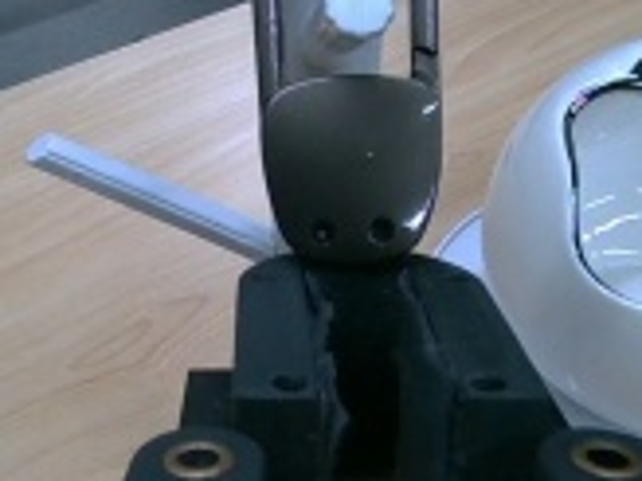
**Need to know if the spot at 416,447 is further from the camera than the spot at 138,420.**
no

**Tell me which of the spot at 369,459 and the spot at 48,162 is more distant from the lens. Reply in plain English.**
The spot at 48,162 sits farther back.

**Looking at this photo, what's the depth of the spot at 185,346? Reply in plain English.**
It's about 32.5 centimetres away.

**Tell me how far into the scene the spot at 193,334 sits, measured from the camera. Reply in plain English.**
That's 32.9 centimetres.

**How far is the spot at 193,334 from the spot at 185,346? Reply in plain English.**
About 0.6 centimetres apart.

**How far back from the lens is the spot at 538,170? Reply in plain English.**
Estimated at 25.4 centimetres.

**Give the 3D distance separating the spot at 48,162 and the spot at 138,420. Reply in plain English.**
Looks like 16.8 centimetres.

